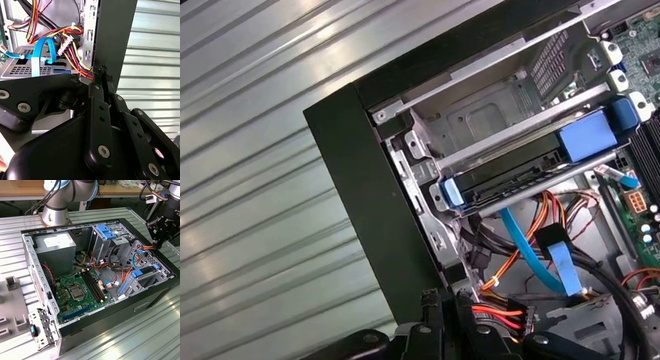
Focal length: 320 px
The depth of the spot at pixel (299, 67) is 39 cm.
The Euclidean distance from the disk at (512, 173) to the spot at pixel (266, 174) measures 32 cm.
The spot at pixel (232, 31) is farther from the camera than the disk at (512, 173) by 20 cm.
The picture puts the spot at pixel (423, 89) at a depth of 19 cm.
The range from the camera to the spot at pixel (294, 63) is 39 cm.
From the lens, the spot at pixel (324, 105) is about 19 cm away.
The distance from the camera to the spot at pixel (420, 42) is 36 cm.
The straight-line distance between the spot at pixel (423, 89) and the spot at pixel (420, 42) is 20 cm.
